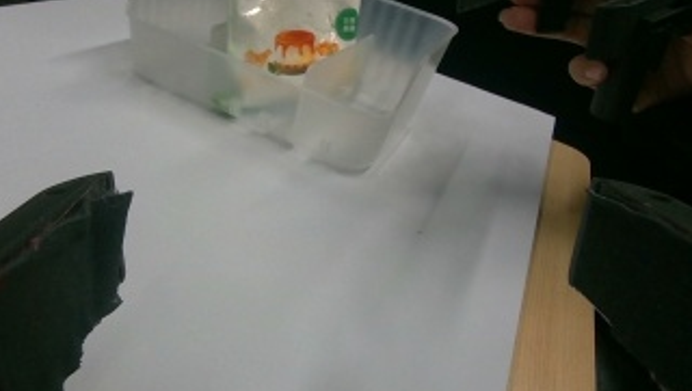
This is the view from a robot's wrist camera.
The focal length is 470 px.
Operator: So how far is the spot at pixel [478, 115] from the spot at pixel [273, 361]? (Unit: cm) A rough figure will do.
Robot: They're about 36 centimeters apart.
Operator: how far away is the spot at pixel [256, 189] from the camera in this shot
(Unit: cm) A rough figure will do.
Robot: Roughly 29 centimeters from the viewpoint.
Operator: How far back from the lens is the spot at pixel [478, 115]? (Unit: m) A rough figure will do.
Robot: That's 0.49 meters.
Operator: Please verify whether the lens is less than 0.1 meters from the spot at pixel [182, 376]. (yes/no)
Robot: no
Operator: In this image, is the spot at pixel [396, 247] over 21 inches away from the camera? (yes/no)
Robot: no
